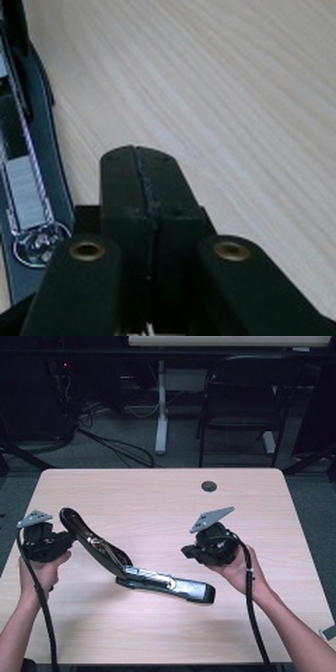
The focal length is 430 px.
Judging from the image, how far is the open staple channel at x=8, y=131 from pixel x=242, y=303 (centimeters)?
About 16.3 cm
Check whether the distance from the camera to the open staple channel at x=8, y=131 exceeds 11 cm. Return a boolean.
True
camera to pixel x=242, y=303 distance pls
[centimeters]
About 6.4 cm
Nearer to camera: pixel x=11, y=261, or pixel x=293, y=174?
Pixel x=11, y=261
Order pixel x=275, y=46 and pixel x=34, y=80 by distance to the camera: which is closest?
Pixel x=34, y=80
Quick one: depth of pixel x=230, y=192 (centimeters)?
About 24.2 cm
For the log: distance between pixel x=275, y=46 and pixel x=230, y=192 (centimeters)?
About 10.9 cm
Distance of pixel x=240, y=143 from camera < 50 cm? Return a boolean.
True
